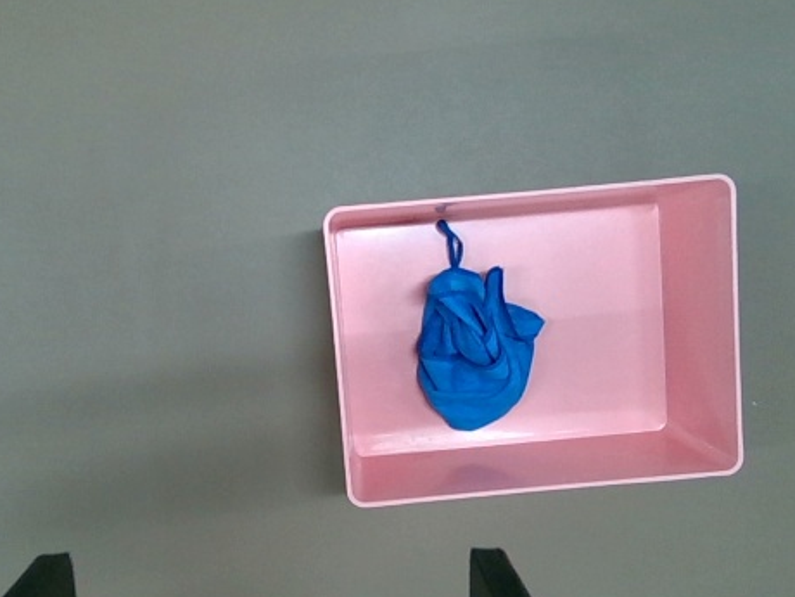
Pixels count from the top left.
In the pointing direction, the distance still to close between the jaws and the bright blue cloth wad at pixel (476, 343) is 40.9 cm.
